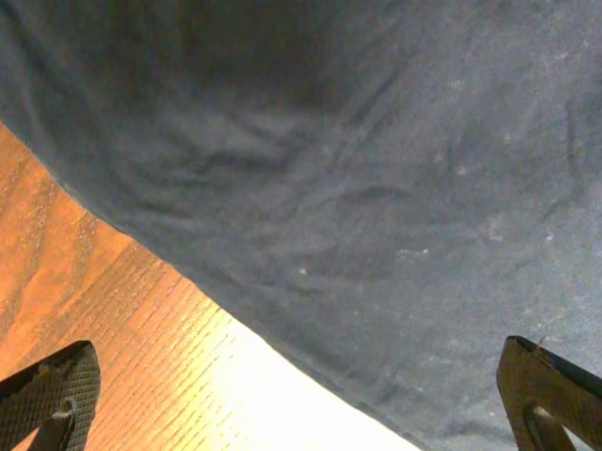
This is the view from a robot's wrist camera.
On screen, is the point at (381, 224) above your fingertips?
Yes.
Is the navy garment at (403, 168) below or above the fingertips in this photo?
In the photo, the navy garment at (403, 168) is above the fingertips.
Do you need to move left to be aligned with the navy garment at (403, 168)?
No
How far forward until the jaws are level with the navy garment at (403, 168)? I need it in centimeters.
The navy garment at (403, 168) is 10.3cm ahead.
